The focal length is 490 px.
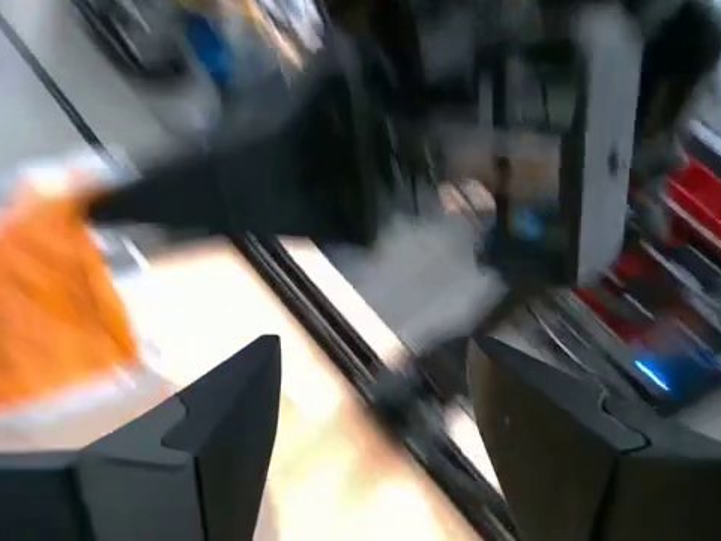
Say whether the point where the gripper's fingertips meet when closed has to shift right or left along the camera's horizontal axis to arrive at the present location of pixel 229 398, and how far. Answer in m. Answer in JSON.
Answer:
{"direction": "left", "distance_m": 0.024}

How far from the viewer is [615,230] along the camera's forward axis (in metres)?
0.12

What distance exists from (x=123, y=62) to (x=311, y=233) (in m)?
3.27

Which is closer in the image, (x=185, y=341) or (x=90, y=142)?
(x=185, y=341)

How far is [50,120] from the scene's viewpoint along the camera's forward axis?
2.12 meters

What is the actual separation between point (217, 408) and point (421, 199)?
0.336 ft

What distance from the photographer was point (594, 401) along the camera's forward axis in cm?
7.3

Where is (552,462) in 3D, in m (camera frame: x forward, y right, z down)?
(0.074, 0.029, 0.029)

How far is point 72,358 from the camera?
0.12 metres

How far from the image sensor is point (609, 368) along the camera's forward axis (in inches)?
149.10

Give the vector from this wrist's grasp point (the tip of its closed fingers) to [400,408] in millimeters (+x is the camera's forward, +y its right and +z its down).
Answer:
(583, 52, 175)

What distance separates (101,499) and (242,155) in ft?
0.37

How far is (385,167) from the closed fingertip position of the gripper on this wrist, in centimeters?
5.9

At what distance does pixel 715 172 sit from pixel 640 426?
473.2 cm

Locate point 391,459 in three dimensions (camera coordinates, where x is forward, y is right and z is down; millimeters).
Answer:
(653, 40, 253)

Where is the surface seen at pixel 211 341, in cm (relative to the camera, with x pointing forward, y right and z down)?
(60.5, -19.0, 9.0)

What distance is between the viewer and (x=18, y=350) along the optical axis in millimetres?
121

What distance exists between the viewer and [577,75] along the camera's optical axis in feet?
0.34

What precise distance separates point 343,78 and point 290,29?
255.6 cm

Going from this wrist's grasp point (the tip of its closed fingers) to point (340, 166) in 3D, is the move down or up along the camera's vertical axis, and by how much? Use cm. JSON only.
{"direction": "up", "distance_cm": 5.0}

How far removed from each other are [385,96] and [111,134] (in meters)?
2.59

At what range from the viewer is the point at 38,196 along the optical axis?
123 mm

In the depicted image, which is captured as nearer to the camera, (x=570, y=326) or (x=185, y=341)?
(x=185, y=341)

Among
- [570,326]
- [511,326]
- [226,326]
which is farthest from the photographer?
[570,326]

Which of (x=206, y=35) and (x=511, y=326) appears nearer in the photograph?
(x=511, y=326)

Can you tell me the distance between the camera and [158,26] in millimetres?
2687

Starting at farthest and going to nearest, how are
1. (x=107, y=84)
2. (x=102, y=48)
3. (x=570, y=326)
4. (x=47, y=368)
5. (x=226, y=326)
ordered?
(x=570, y=326), (x=102, y=48), (x=107, y=84), (x=226, y=326), (x=47, y=368)
